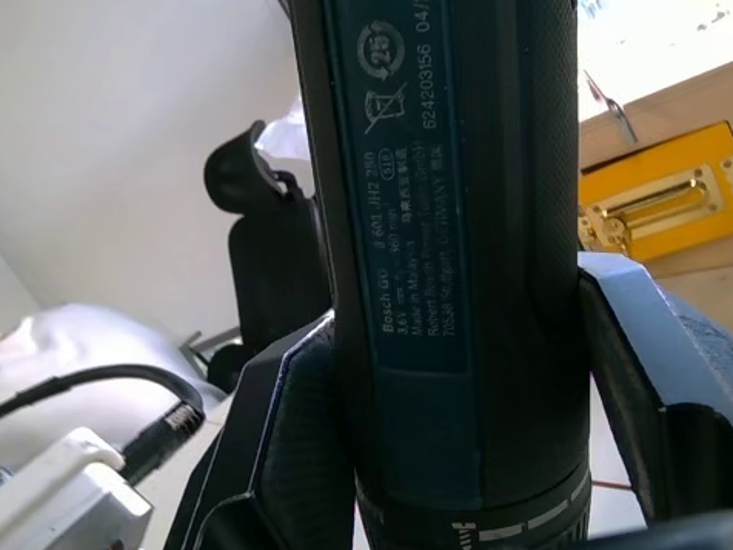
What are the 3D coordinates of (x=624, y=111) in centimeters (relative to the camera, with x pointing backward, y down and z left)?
(-35.3, -9.8, -15.4)

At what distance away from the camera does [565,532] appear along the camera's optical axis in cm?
8.3

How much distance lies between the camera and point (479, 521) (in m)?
0.079

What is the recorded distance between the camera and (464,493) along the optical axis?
0.254 ft

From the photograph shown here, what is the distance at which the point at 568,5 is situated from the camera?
65mm

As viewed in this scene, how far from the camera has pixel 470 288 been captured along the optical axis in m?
0.068

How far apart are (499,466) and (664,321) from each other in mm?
27

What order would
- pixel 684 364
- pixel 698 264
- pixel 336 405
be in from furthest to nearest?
1. pixel 698 264
2. pixel 336 405
3. pixel 684 364

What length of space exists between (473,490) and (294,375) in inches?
1.08

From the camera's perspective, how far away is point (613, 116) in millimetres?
358

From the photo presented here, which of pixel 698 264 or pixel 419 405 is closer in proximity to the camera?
pixel 419 405

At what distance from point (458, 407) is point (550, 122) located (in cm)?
3.5

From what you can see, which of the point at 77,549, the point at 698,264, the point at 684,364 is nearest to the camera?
the point at 684,364

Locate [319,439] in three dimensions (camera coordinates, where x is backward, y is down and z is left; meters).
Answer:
(-0.076, 0.021, 0.006)

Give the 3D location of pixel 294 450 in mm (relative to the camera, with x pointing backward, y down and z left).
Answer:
(-69, 20, 8)

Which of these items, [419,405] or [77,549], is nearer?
[419,405]

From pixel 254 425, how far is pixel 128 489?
10.8cm

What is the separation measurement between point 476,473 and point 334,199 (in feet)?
0.127

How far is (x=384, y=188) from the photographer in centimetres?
6.7

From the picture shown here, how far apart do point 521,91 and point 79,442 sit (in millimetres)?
146

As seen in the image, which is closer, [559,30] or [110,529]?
[559,30]

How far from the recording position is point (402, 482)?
0.080m

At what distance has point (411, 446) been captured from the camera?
7.7 centimetres
